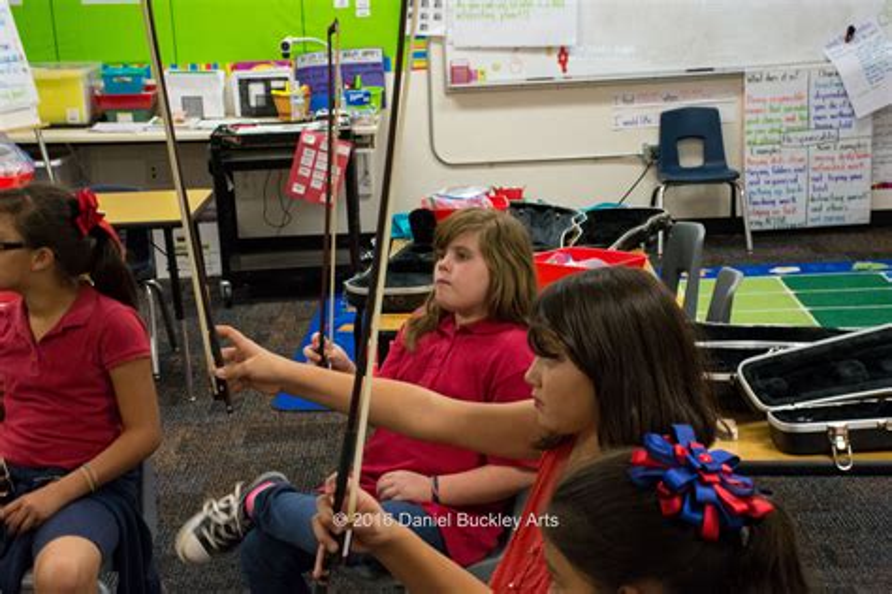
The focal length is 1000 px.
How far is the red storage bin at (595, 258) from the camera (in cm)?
237.5
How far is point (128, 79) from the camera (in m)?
5.328
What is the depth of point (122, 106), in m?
5.344
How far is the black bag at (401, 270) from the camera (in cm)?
261.2
